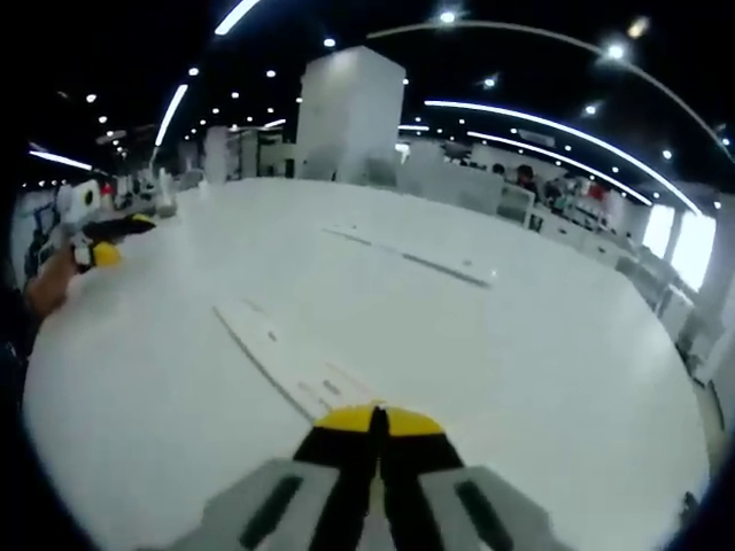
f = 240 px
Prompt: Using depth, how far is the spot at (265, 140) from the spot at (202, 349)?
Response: I get 502.2 cm.

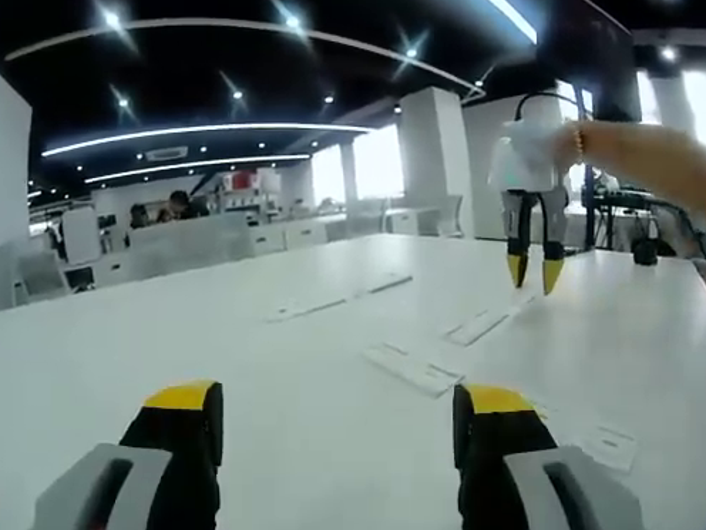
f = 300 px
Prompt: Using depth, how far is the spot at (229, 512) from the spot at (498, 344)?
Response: I get 29.8 cm.

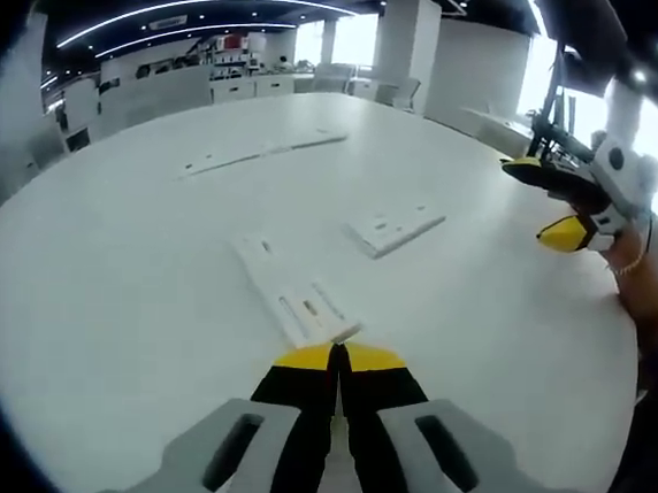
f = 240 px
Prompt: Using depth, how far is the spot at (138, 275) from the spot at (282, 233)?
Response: I get 13.4 cm.

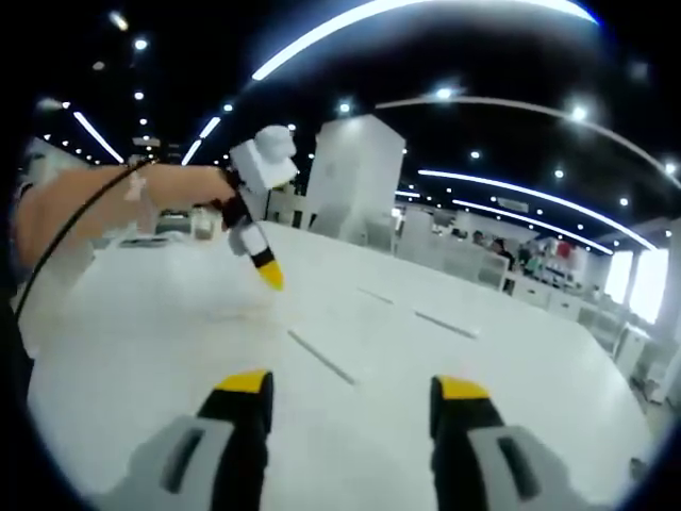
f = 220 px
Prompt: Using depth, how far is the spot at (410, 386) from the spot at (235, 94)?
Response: I get 357.1 cm.

